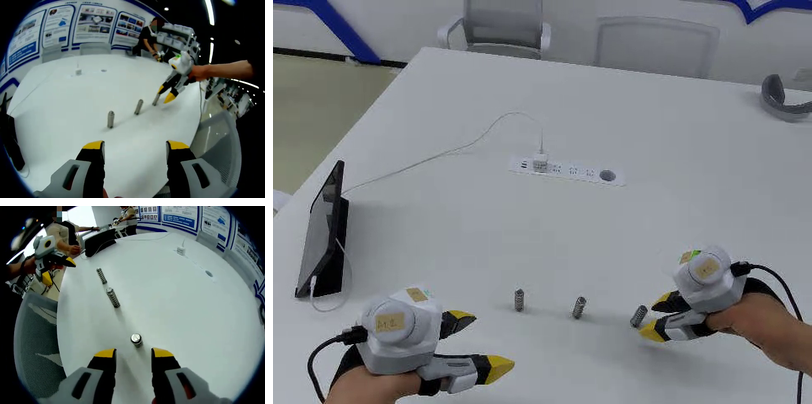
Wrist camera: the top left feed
Ranking the surface at (192, 84) and the surface at (177, 93) by distance from the camera, which comes out farther? Tell me briefly. Answer: The surface at (192, 84), I'd say.
In terms of depth, which comes first from the camera: the surface at (162, 123) or the surface at (159, 36)? Answer in a sentence. Answer: The surface at (162, 123) is nearer the lens.
Can you tell how far the surface at (62, 118) is from the camera? (in millimeters) Answer in a sentence. Answer: The surface at (62, 118) sits about 196 mm away.
How far away does the surface at (76, 93) sit from the point where this was shot? (in millimeters) Tell me briefly. Answer: About 297 mm.
